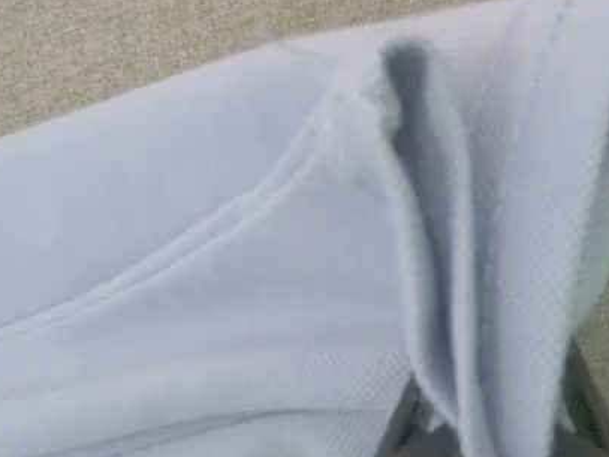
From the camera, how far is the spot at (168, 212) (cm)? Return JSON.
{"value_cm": 16.2}
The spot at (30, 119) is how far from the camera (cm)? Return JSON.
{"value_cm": 21.3}
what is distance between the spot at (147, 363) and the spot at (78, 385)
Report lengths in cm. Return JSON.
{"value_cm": 1.8}
